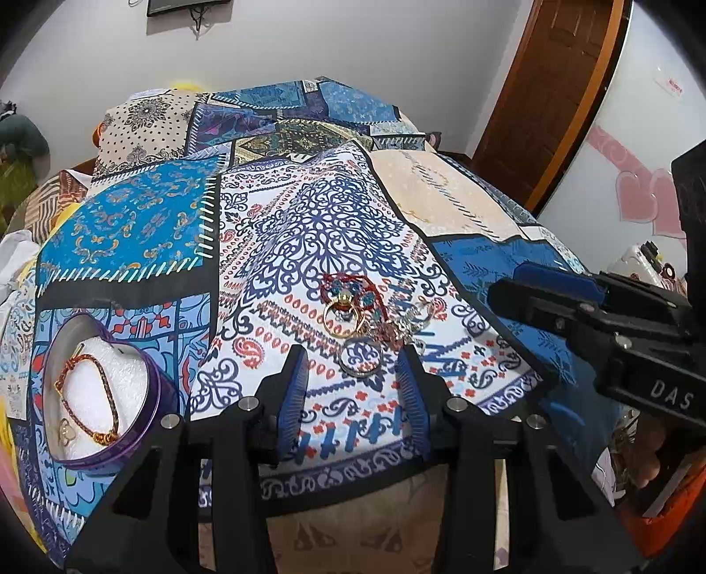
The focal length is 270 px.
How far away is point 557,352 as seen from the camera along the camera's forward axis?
119 mm

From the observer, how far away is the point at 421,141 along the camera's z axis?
1.774 feet

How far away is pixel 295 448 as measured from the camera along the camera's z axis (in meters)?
0.091

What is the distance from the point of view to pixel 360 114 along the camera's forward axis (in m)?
0.596

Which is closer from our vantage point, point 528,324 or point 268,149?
point 528,324

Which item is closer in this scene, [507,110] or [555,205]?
[555,205]

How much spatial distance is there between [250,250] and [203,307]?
0.059m

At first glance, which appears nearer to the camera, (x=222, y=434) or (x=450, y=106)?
(x=222, y=434)

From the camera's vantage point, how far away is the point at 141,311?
160 millimetres

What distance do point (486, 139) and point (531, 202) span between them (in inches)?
42.06

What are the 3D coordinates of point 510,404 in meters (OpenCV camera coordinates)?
(0.072, 0.055, 0.100)

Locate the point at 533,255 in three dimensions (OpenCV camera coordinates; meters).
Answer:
(0.185, -0.030, 0.233)

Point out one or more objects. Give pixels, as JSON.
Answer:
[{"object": "silver bangle", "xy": [361, 358]}, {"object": "gold ring", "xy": [339, 315]}, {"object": "purple heart-shaped box", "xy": [99, 398]}, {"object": "wooden door", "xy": [552, 88]}]

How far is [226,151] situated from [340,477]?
1.416ft

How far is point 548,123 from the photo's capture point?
1.182 meters

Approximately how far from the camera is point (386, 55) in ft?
3.699

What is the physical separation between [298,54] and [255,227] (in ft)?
4.468

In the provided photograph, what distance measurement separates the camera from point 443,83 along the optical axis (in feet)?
4.560
